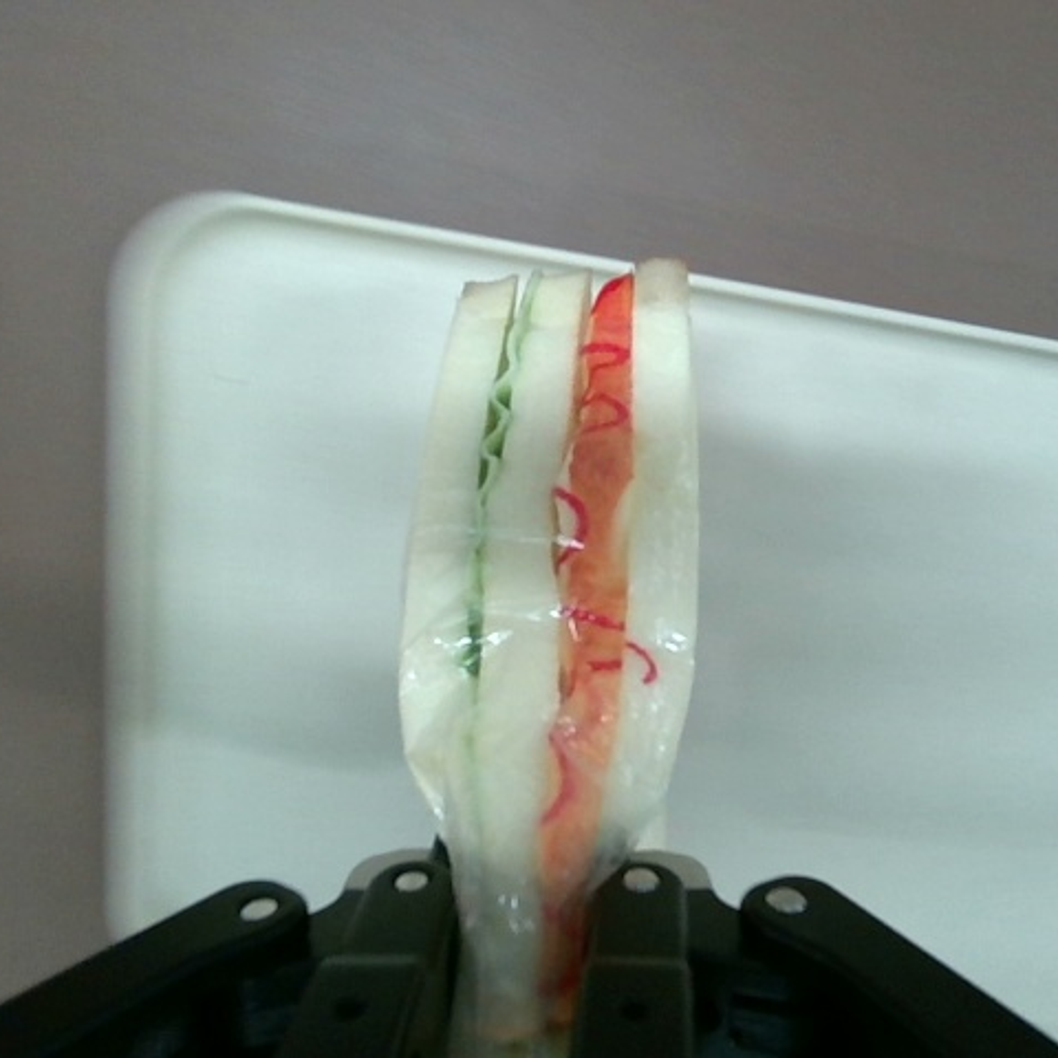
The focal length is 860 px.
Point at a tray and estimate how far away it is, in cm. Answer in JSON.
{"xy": [957, 618], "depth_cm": 27.8}
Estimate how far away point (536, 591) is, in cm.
13.1
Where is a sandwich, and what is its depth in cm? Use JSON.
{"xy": [554, 660], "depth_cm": 12.7}
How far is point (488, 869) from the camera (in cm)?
11.8
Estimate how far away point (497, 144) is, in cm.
23.5
